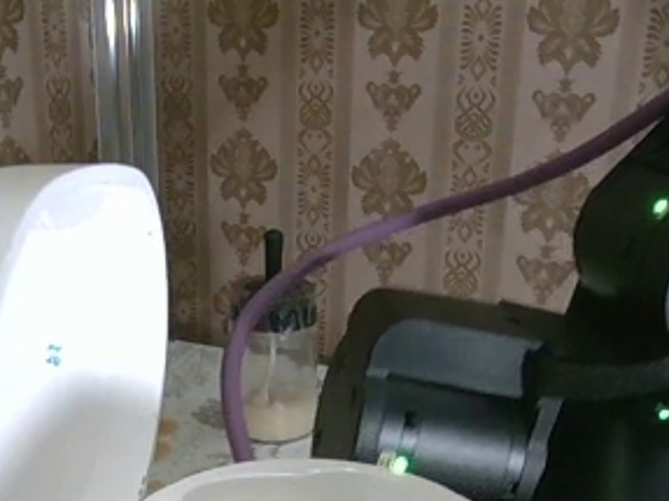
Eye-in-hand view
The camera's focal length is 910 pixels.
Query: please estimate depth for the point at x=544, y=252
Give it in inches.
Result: 30.1 in
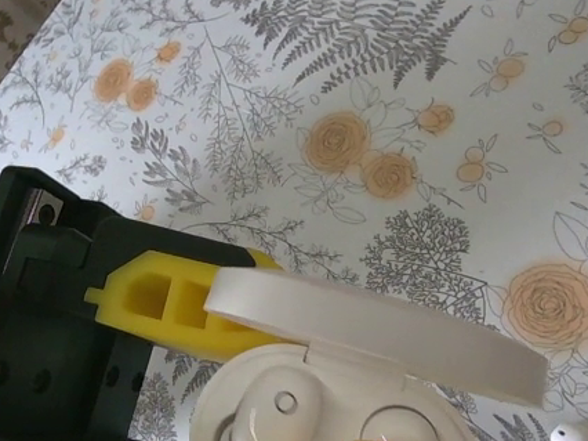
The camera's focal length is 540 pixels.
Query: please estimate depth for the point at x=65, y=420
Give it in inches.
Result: 5.6 in
